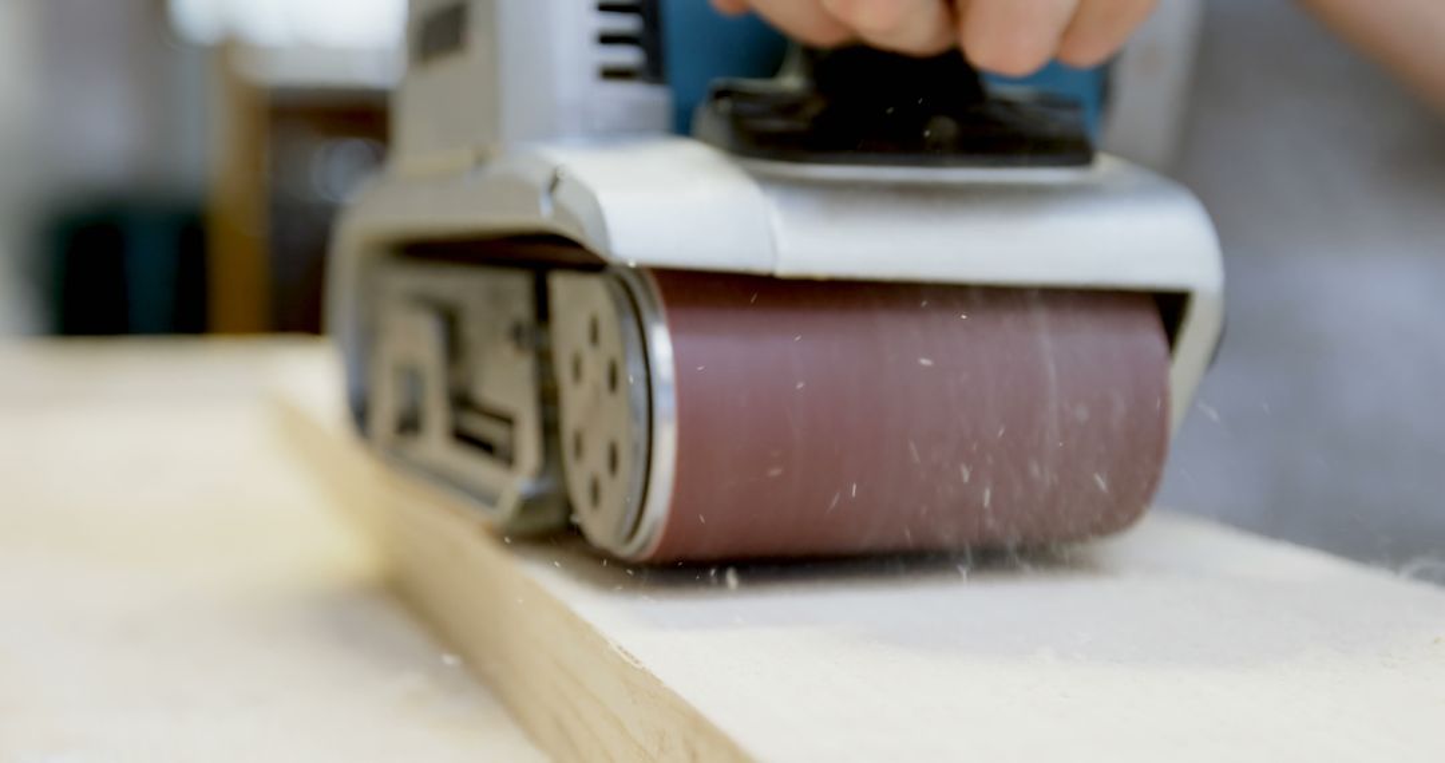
Which is further into the scene, the sanding belt near <907, 418> or the point at <1277, 332>?
a) the point at <1277, 332>
b) the sanding belt near <907, 418>
=> a) the point at <1277, 332>
which one is more distant the point at <1171, 249> or the point at <1317, 261>
a) the point at <1171, 249>
b) the point at <1317, 261>
=> b) the point at <1317, 261>
Tell me the distance between the point at <1317, 261> and the sanding belt near <907, 418>.
a) 4 cm
b) 13 cm
c) 23 cm
d) 7 cm
=> b) 13 cm
Measure how far the point at <1405, 478> and the point at <1277, 332> are from each other.
a) 4 cm
b) 7 cm
=> a) 4 cm
Could you estimate how far the point at <1405, 478> is from the camera?
a) 40 cm
b) 21 cm
c) 78 cm
d) 151 cm
=> a) 40 cm
